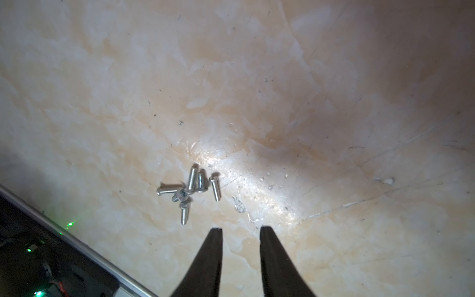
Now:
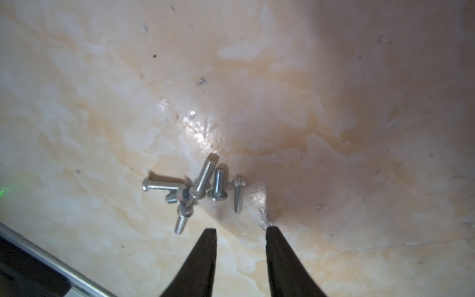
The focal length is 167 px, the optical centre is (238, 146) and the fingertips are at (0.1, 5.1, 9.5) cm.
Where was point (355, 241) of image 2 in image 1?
[305, 209]
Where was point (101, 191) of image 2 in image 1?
[134, 203]
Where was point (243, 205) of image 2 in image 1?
[221, 196]
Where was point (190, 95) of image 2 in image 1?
[176, 131]
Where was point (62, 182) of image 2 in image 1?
[111, 201]
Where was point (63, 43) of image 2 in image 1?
[110, 119]
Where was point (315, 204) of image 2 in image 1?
[267, 186]
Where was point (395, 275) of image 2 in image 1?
[348, 235]
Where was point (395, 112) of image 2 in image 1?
[292, 115]
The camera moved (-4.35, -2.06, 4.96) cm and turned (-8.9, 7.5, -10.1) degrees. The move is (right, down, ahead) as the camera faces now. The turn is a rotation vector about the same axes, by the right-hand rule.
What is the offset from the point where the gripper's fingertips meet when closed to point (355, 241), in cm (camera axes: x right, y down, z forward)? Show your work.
Same point in image 1: (305, 209)
Lens distortion: small
Without the rotation = (305, 209) rotated by (8.9, -7.5, 10.1) degrees = (270, 187)
Parallax in x = 270 - 355 = -85 px
Pixels from centre = 270 - 238 = 32 px
Depth = (focal length * move right - pixels from centre * move ahead) / parallax = (167 * (-4.35) - 32 * 4.96) / (-85) = (-726.45 - 158.72) / (-85) = -885.17 / (-85) = 10.4 cm
Right of the camera: about 7.3 cm
Down from the camera: about 5.5 cm
From the fingertips = (right, down, depth) - fingertips = (7.3, 5.5, 10.4) - (0.1, 5.1, 9.5) = (7.2, 0.4, 0.9) cm
Would the fingertips close on that exact spot? no
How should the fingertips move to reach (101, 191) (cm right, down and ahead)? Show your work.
Same point in image 1: (134, 203)
Lens distortion: small, but non-square pixels can throw off triangulation
Depth: about 10.9 cm
Right of the camera = (x - centre x) * depth / focal length = (101 - 238) * 10.9 / 167 = -8.9 cm
Down from the camera = (y - centre y) * depth / focal length = (191 - 146) * 10.9 / 167 = 2.9 cm
From the fingertips = (right, down, depth) - fingertips = (-8.9, 2.9, 10.9) - (0.1, 5.1, 9.5) = (-9.0, -2.2, 1.4) cm
Would the fingertips close on that exact spot? no
